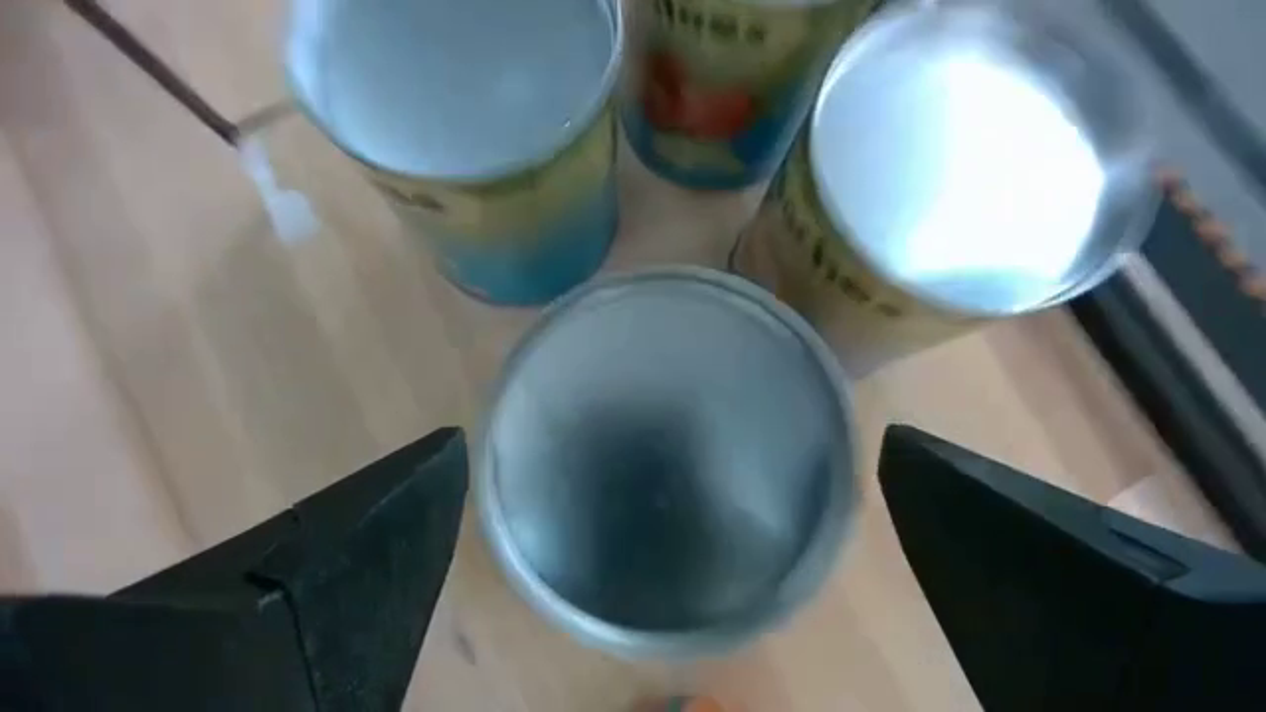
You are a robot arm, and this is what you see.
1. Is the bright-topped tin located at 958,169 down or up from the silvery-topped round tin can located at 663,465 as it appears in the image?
up
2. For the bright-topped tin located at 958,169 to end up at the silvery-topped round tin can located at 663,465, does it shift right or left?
left
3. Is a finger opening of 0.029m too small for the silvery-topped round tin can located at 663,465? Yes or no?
Yes.
